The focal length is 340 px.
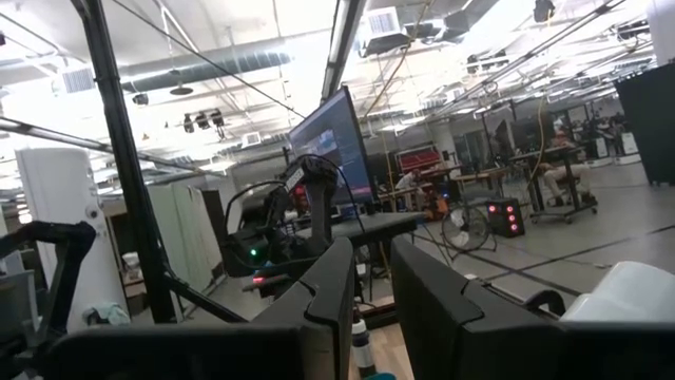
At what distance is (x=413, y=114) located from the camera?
497.7 centimetres

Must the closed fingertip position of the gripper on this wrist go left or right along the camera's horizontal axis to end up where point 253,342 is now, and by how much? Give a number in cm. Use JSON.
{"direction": "left", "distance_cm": 1.9}

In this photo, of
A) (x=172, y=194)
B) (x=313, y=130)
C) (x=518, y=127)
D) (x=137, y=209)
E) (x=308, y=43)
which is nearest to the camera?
(x=137, y=209)

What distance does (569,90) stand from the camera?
4869 mm

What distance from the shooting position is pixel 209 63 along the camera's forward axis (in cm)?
365.7

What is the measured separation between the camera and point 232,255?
23.07 inches

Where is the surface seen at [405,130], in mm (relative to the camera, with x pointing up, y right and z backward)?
(896, 971, -4975)

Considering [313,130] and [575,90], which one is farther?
[575,90]

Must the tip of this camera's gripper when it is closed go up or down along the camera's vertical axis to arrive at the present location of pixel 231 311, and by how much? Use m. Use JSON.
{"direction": "down", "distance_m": 0.248}

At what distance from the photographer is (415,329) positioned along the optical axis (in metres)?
0.08

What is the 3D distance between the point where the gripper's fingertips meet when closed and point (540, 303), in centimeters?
69.2

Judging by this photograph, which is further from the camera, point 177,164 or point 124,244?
point 177,164

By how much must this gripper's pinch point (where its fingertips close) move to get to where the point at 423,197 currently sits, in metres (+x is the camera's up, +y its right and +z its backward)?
(-0.059, 1.146, -4.566)

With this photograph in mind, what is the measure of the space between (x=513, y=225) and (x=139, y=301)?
4.61m

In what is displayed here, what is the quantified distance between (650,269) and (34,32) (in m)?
4.30

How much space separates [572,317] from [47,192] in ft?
15.41

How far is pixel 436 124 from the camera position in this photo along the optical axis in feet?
16.42

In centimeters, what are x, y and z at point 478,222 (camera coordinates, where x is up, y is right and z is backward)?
(-36.0, 168.2, -411.7)

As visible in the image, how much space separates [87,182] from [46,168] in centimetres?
41.9

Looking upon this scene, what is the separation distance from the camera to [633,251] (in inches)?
115.33

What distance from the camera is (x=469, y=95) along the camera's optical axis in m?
4.93

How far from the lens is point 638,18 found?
181.11 inches

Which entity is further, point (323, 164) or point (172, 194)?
point (172, 194)

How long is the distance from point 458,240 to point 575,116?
7.957ft

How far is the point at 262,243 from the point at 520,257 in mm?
3477

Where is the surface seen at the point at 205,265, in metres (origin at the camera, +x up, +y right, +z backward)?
(-1.003, -1.828, -4.686)

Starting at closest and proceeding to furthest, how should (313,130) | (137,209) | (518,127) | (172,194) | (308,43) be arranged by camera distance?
(137,209)
(313,130)
(308,43)
(172,194)
(518,127)
